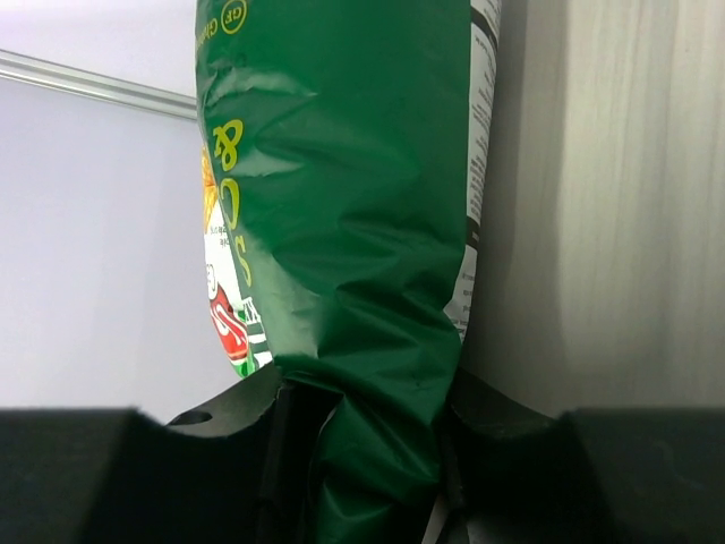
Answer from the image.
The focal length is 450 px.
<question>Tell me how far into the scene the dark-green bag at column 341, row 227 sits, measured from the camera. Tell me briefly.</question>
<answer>It's 88 mm away.</answer>
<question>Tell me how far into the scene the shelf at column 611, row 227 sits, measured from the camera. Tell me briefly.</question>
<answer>It's 88 mm away.</answer>
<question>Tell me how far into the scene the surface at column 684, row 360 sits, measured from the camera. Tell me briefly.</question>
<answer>It's 73 mm away.</answer>
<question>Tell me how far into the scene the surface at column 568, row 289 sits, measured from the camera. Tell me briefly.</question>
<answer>It's 97 mm away.</answer>
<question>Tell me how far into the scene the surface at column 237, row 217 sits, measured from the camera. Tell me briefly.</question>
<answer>It's 100 mm away.</answer>
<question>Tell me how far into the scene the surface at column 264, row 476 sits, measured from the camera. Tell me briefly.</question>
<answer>It's 69 mm away.</answer>
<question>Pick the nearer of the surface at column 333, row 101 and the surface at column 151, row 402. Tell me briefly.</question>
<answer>The surface at column 333, row 101 is closest.</answer>
